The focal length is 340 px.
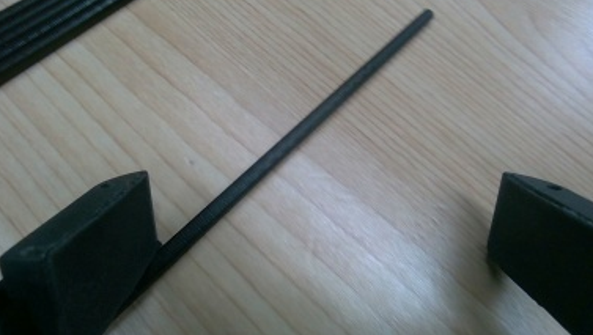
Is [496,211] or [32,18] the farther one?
[32,18]

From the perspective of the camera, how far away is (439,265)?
0.308 ft

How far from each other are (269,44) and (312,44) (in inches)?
0.60

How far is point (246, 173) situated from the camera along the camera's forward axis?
10.3 cm

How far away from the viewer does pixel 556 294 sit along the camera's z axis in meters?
0.068

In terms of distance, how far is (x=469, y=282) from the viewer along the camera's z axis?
0.092m

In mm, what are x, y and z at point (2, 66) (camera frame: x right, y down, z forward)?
(-100, -34, 113)

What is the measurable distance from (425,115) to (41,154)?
4.84 inches

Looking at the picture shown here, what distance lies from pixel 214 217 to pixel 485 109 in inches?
3.68

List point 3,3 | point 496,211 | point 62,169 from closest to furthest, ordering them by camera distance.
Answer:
point 496,211 < point 62,169 < point 3,3

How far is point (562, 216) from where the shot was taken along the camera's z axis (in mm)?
65

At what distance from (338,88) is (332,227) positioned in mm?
47

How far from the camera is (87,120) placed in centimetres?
11.0

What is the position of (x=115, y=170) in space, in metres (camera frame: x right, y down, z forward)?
(-0.055, 0.001, 0.103)

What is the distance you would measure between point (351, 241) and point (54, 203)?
3.44 inches

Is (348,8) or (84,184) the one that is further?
(348,8)

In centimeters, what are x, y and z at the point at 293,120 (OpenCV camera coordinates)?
(-0.1, -1.5, 11.1)

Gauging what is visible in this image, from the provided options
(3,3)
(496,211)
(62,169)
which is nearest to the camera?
(496,211)

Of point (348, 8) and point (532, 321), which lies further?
point (348, 8)

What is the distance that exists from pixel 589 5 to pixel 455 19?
5.3 centimetres

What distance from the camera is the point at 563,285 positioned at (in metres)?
0.066

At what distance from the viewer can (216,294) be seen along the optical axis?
0.295ft

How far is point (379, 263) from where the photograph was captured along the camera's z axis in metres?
0.094
